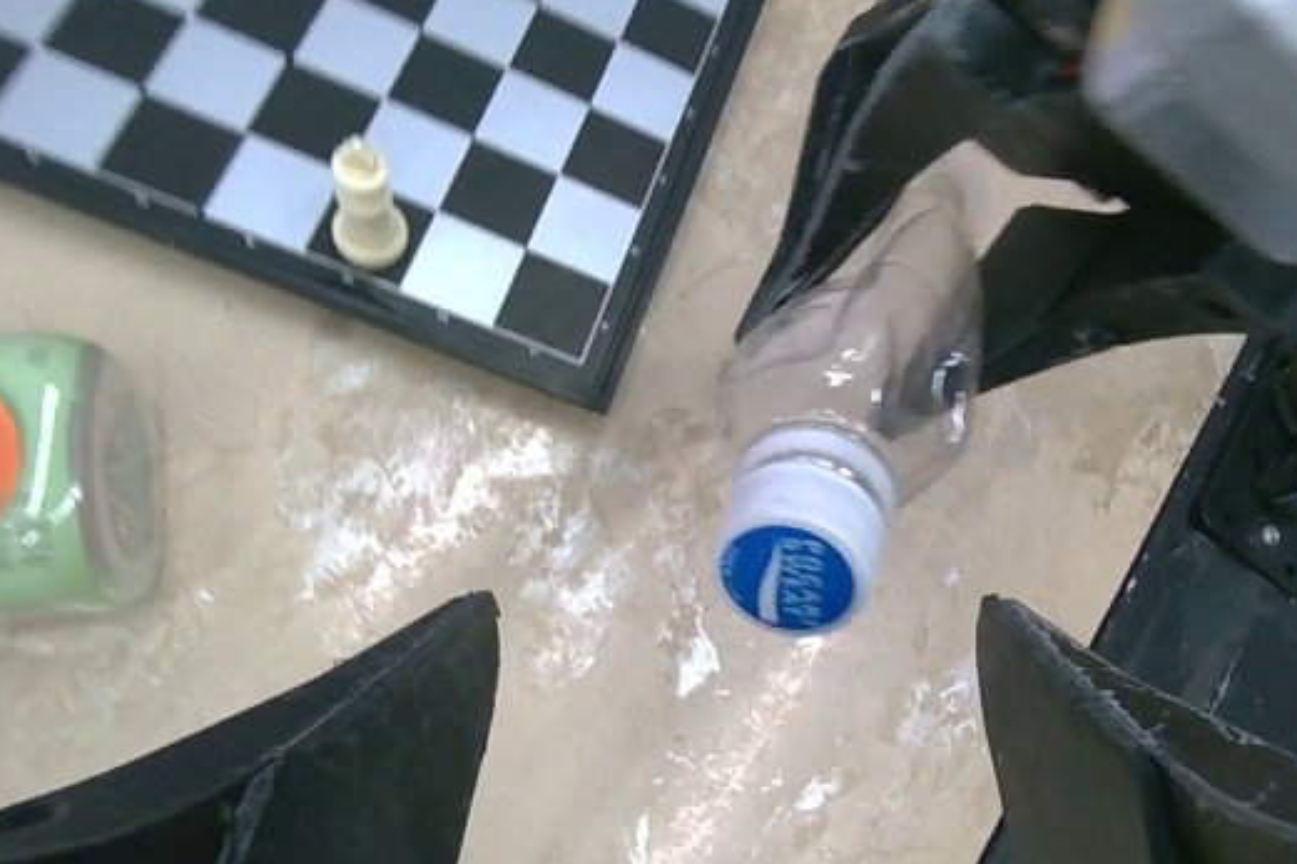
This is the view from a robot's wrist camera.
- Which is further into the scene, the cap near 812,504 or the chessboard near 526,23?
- the chessboard
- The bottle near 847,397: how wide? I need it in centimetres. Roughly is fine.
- roughly 5 cm
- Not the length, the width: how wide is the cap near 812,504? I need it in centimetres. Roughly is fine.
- roughly 3 cm
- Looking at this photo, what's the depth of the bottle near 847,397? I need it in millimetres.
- roughly 191 mm
